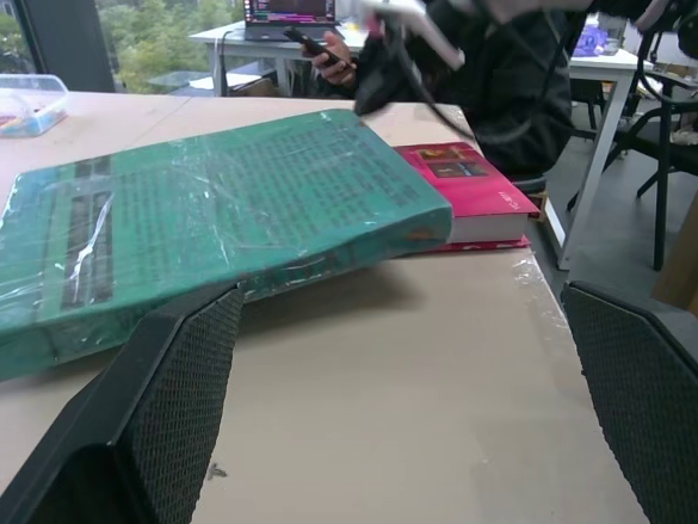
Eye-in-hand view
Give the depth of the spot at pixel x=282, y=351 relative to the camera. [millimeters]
236 millimeters
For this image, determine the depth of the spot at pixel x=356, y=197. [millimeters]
269 millimeters
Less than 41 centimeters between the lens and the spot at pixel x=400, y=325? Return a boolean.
true
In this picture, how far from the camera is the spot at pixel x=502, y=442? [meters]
0.195 meters
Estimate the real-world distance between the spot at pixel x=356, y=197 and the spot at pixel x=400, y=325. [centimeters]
7.6 centimeters
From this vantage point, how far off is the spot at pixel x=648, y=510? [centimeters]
7.0 centimeters
